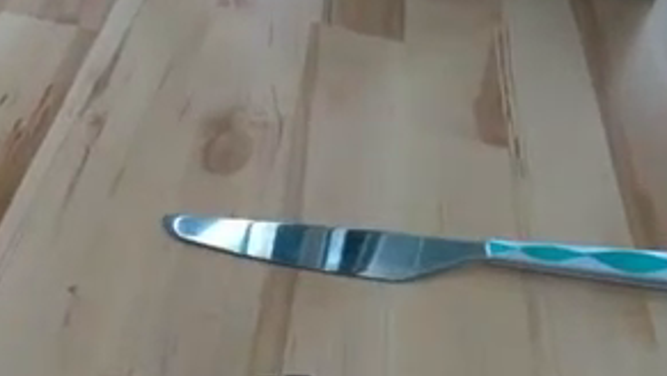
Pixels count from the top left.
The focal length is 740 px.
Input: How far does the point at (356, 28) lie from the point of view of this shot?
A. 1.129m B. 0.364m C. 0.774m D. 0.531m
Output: B
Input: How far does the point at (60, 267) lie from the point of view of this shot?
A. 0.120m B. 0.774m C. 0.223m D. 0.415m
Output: C
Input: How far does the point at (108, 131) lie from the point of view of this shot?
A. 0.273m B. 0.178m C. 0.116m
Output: A
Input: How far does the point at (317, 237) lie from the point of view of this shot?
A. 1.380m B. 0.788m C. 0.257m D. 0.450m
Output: C
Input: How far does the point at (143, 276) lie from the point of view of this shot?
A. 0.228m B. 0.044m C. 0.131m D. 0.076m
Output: A
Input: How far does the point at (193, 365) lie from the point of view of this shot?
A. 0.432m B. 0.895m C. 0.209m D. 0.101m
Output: C
